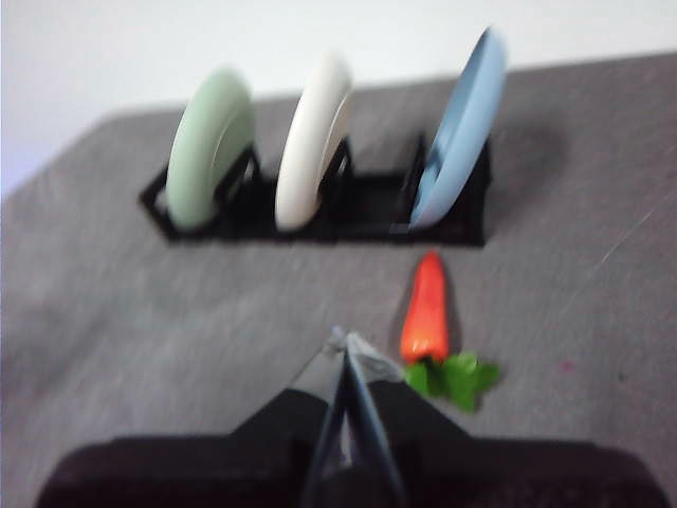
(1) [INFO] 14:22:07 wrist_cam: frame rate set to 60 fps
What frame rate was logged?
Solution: The logged frame rate was 60 fps.
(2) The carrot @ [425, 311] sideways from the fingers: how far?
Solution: 7 centimetres right
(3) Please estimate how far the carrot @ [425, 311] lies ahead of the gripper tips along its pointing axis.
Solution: 24 centimetres
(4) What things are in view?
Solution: Three plates, a black rack, a toy carrot, a gripper
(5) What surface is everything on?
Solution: A dark grey, flat surface
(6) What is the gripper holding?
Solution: Nothing
